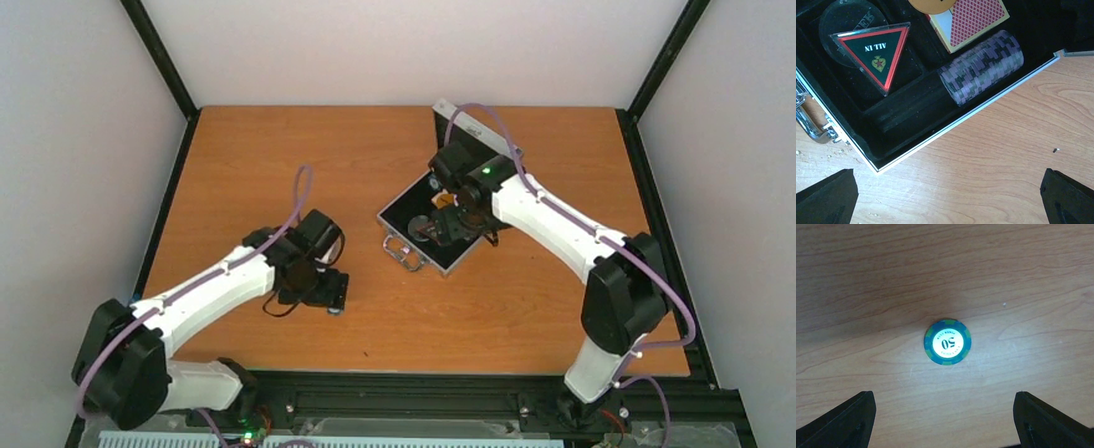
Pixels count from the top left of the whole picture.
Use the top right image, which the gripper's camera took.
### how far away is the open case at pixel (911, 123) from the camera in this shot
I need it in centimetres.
20.4 cm

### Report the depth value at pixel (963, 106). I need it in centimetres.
18.8 cm

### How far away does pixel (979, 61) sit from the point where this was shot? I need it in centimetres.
16.8 cm

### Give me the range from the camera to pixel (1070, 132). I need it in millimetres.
240 mm

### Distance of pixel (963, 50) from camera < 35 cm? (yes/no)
yes

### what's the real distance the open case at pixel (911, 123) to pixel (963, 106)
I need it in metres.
0.056 m

